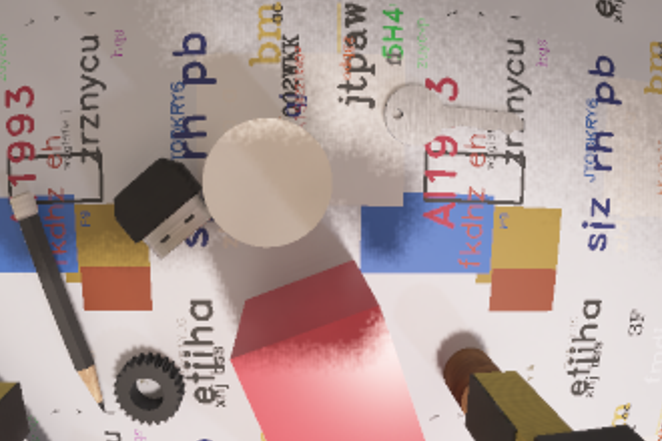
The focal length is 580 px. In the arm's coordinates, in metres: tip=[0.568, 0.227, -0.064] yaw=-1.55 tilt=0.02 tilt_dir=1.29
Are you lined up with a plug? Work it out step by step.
Plug: pixel (161, 207)
Spot straight below the gripper: (247, 372)
Error right in the picture ≈ -0.031 m
Error up in the picture ≈ 0.041 m
Picture right, in the arm's axes = (cos(yaw), sin(yaw)) = (cos(-1.55), sin(-1.55)) = (0.021, -1.000)
Picture up, in the arm's axes = (-sin(yaw), cos(yaw)) = (1.000, 0.021)
Move = error right × picture right + error up × picture up = -0.031 × (0.021, -1.000) + 0.041 × (1.000, 0.021) = (0.040, 0.032) m
Target = tip + move = (0.568, 0.227) + (0.040, 0.032) = (0.608, 0.259) m
Distance to move = √(0.040² + 0.032²) = 0.051 m
Lined up (within 0.02 m)? 0.051 ≥ 0.02, so no
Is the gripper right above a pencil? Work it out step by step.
Pencil: pixel (57, 291)
Spot straight below the gripper: (247, 372)
Error right in the picture ≈ -0.075 m
Error up in the picture ≈ 0.011 m
Picture right, in the arm's axes = (cos(yaw), sin(yaw)) = (cos(-1.55), sin(-1.55)) = (0.021, -1.000)
Picture up, in the arm's axes = (-sin(yaw), cos(yaw)) = (1.000, 0.021)
Move = error right × picture right + error up × picture up = -0.075 × (0.021, -1.000) + 0.011 × (1.000, 0.021) = (0.009, 0.075) m
Target = tip + move = (0.568, 0.227) + (0.009, 0.075) = (0.577, 0.302) m
Distance to move = √(0.009² + 0.075²) = 0.076 m
Lined up (within 0.02 m)? 0.076 ≥ 0.02, so no
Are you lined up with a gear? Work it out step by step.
Gear: pixel (139, 399)
Spot straight below the gripper: (247, 372)
Error right in the picture ≈ -0.048 m
Error up in the picture ≈ -0.035 m
Picture right, in the arm's axes = (cos(yaw), sin(yaw)) = (cos(-1.55), sin(-1.55)) = (0.021, -1.000)
Picture up, in the arm's axes = (-sin(yaw), cos(yaw)) = (1.000, 0.021)
Move = error right × picture right + error up × picture up = -0.048 × (0.021, -1.000) + (-0.035) × (1.000, 0.021) = (-0.036, 0.047) m
Target = tip + move = (0.568, 0.227) + (-0.036, 0.047) = (0.532, 0.274) m
Distance to move = √((-0.036)² + 0.047²) = 0.059 m
Lined up (within 0.02 m)? 0.059 ≥ 0.02, so no
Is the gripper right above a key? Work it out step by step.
Key: pixel (436, 117)
Spot straight below the gripper: (247, 372)
Error right in the picture ≈ 0.065 m
Error up in the picture ≈ 0.071 m
Picture right, in the arm's axes = (cos(yaw), sin(yaw)) = (cos(-1.55), sin(-1.55)) = (0.021, -1.000)
Picture up, in the arm's axes = (-sin(yaw), cos(yaw)) = (1.000, 0.021)
Move = error right × picture right + error up × picture up = 0.065 × (0.021, -1.000) + 0.071 × (1.000, 0.021) = (0.072, -0.064) m
Target = tip + move = (0.568, 0.227) + (0.072, -0.064) = (0.640, 0.163) m
Distance to move = √(0.072² + (-0.064)²) = 0.096 m
Lined up (within 0.02 m)? 0.096 ≥ 0.02, so no
